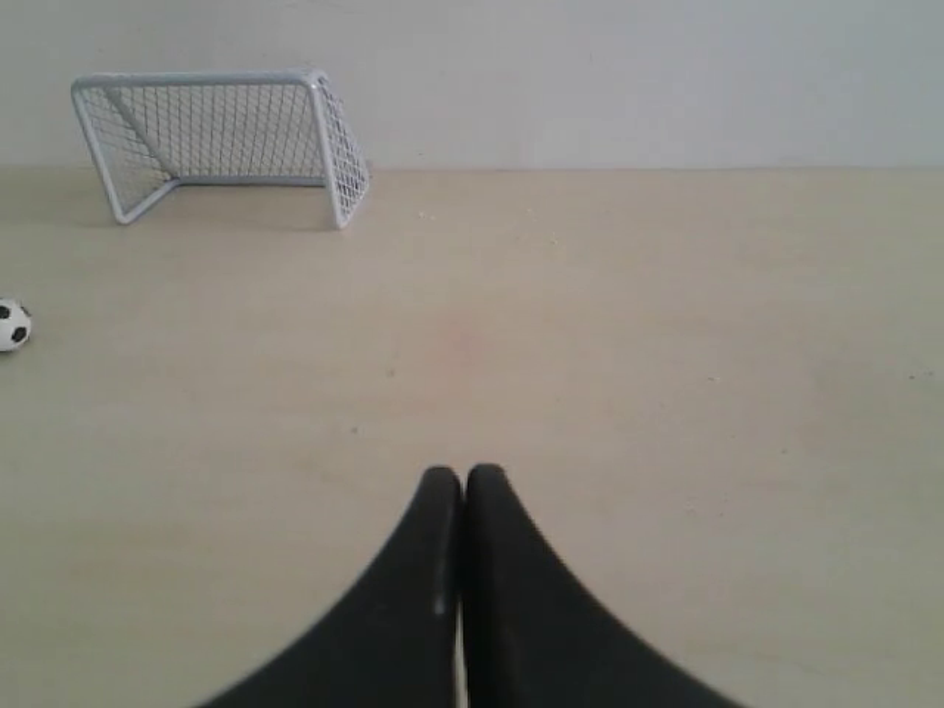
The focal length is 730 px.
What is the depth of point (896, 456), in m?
0.353
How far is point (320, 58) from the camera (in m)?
0.625
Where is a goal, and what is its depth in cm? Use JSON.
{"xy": [223, 136], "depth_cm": 65.1}
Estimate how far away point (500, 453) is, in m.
0.372
